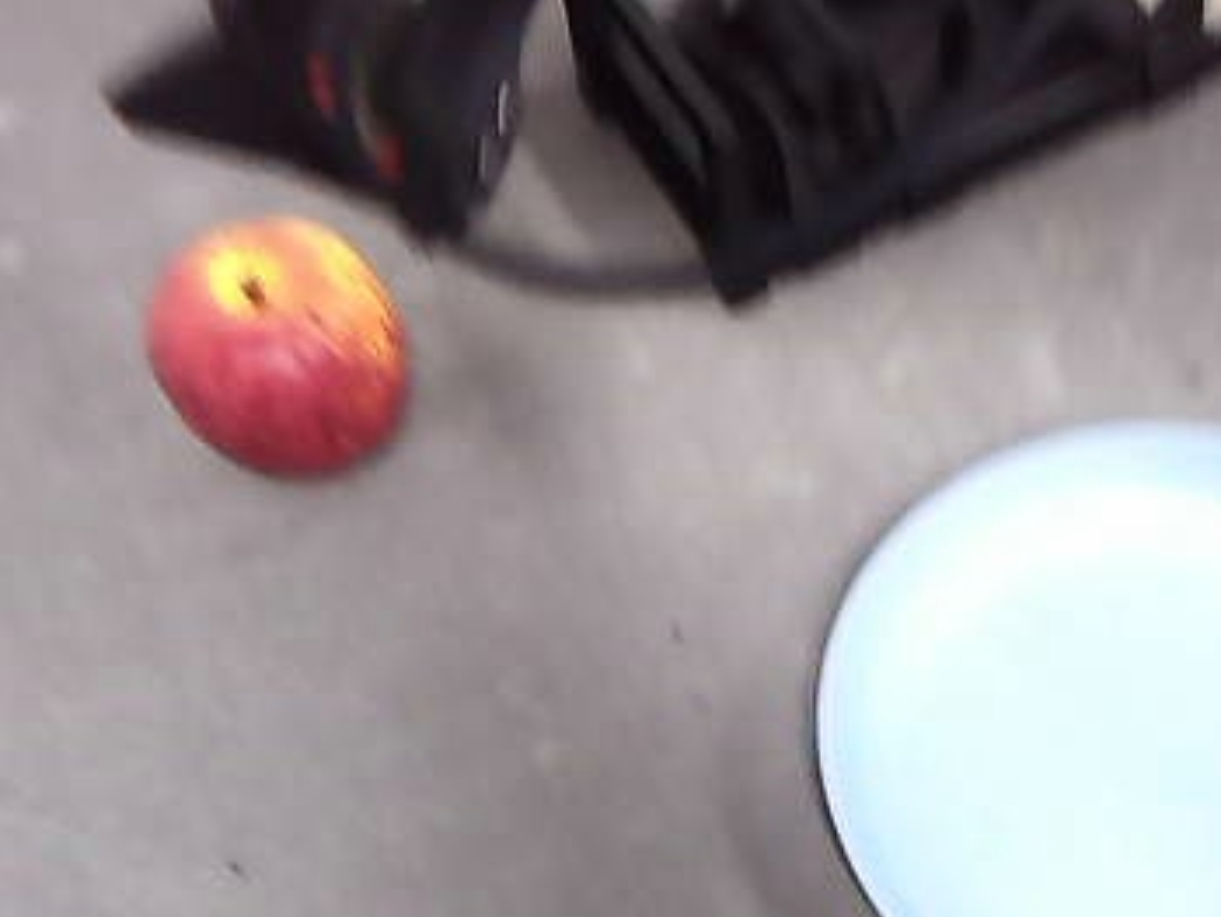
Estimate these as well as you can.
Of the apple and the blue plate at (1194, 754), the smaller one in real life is the apple.
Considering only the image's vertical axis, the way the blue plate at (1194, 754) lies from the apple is down.
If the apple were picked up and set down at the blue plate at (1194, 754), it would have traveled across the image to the right.
